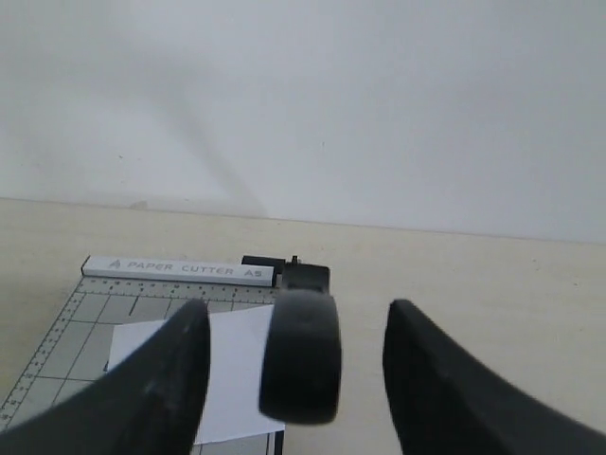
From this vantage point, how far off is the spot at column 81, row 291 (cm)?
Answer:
Approximately 38.6 cm.
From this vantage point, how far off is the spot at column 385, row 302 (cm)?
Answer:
Approximately 44.2 cm.
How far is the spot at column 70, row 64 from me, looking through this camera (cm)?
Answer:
Approximately 46.6 cm.
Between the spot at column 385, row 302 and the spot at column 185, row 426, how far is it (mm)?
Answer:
Approximately 363 mm.
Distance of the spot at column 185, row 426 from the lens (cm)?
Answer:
Approximately 9.6 cm.
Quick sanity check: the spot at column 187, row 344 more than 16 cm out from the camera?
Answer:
No.
